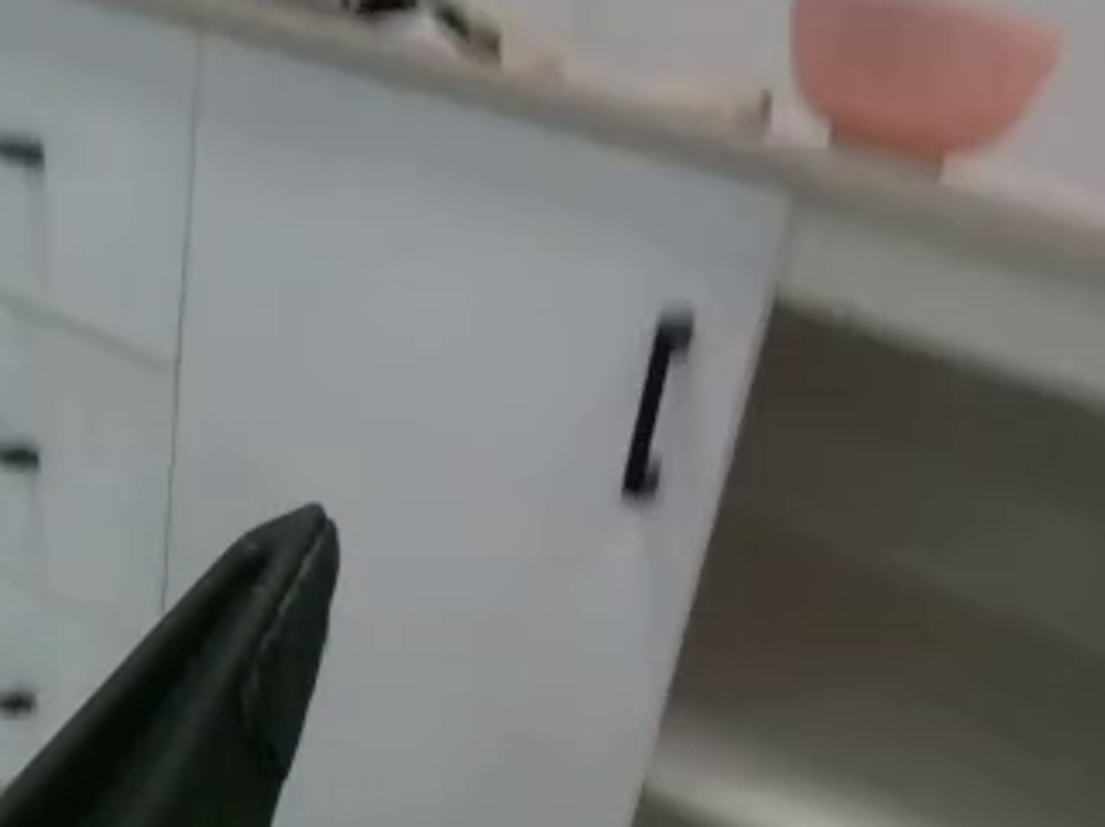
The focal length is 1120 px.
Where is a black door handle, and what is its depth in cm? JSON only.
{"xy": [670, 341], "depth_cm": 56.7}
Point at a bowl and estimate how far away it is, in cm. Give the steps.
Location: (921, 66)
Opposite edges: (794, 50), (1034, 96)
Span in the image = sqrt((1034 - 794)^2 + (96 - 50)^2) = 244 px
Real span ≈ 12.4 cm
Distance = focal length * real span / span in the image = 1120 * 12.4 / 244 = 56.9 cm
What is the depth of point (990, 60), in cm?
54.1
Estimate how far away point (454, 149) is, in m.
0.606
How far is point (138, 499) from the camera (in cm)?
79.7
